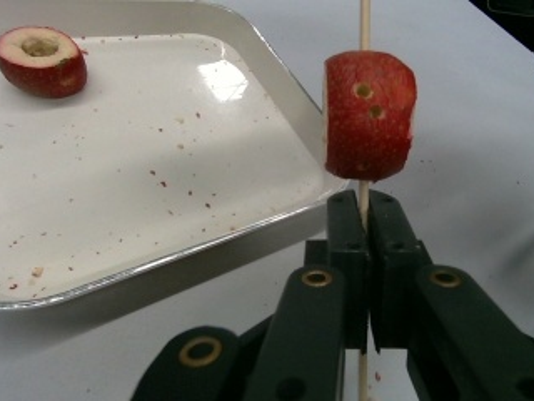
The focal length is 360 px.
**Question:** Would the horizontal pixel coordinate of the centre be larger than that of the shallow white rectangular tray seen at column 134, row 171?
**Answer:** yes

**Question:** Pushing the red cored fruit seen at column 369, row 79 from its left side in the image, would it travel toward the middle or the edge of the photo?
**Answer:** the edge

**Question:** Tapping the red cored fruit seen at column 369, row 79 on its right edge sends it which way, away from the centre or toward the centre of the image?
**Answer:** toward the centre

